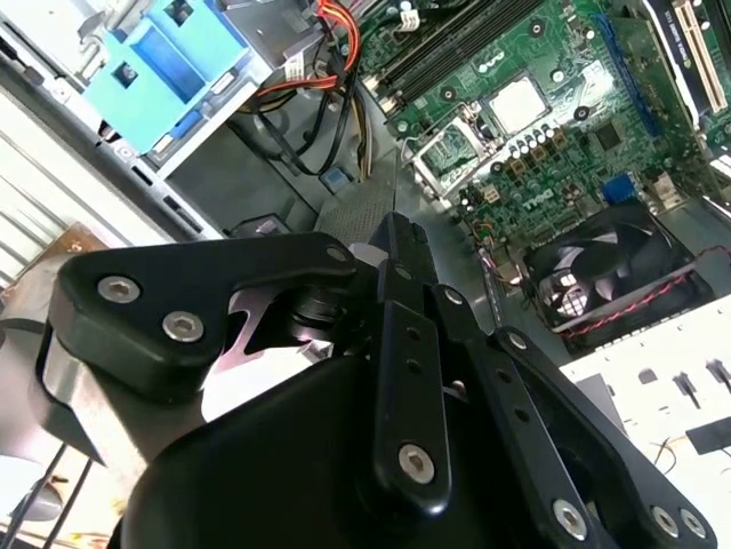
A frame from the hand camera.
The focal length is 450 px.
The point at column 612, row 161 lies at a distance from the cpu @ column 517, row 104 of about 9.9 cm.
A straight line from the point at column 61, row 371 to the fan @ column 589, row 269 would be 31.6 cm long.
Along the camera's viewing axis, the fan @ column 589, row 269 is 31.3 cm out.
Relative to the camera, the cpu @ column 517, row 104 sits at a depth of 34.9 cm.
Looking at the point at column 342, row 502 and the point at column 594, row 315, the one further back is the point at column 594, row 315.
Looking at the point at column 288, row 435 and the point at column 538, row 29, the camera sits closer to the point at column 288, row 435.
